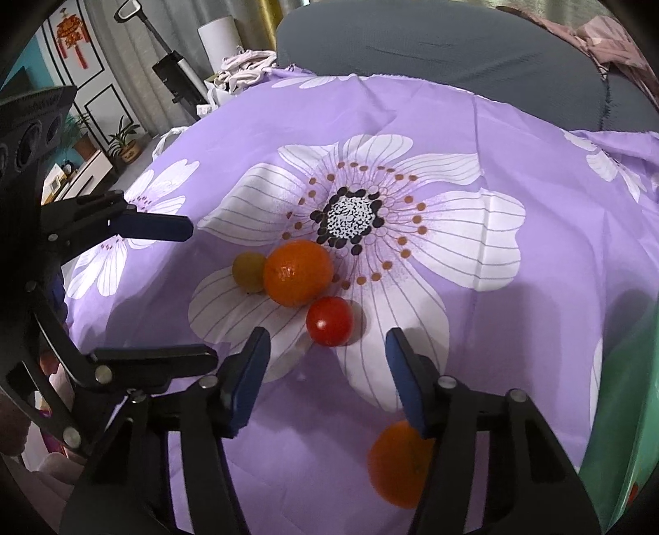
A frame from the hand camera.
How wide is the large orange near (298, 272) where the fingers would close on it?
~0.042 m.
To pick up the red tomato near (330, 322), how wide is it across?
~0.026 m.
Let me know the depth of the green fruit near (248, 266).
~0.158 m.
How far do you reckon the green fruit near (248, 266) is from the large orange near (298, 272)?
~0.043 m.
